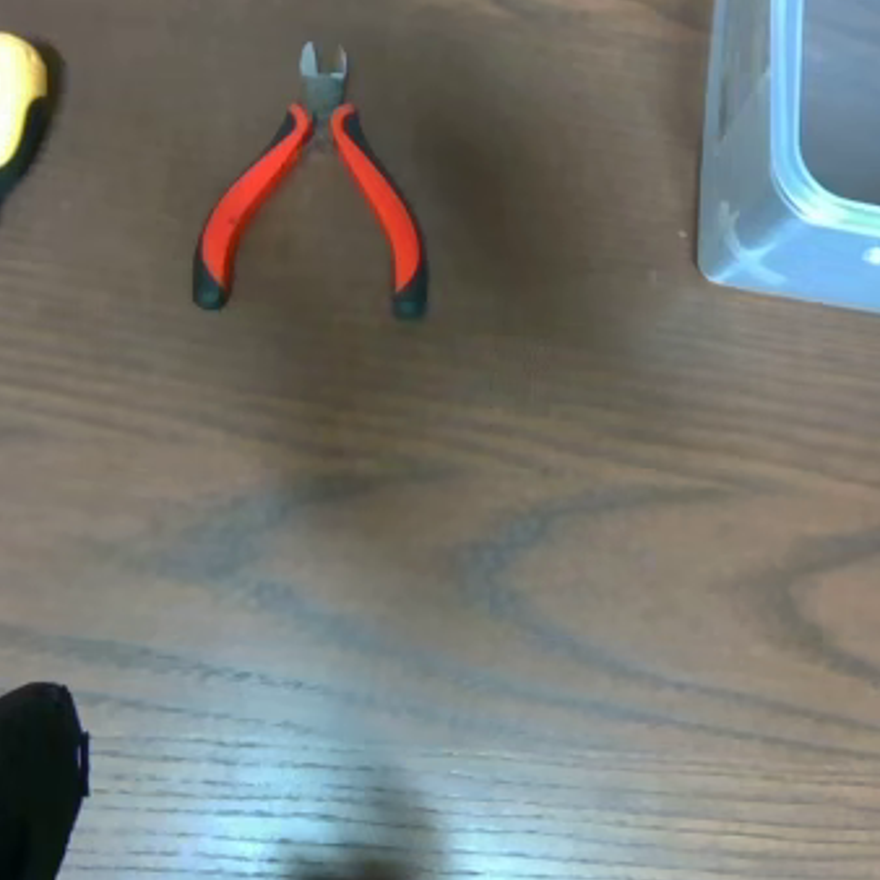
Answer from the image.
Prompt: how far is the pliers seen at (324, 110) away from the gripper tips
Report lengths in inches. Roughly is fine.
Response: 11 inches

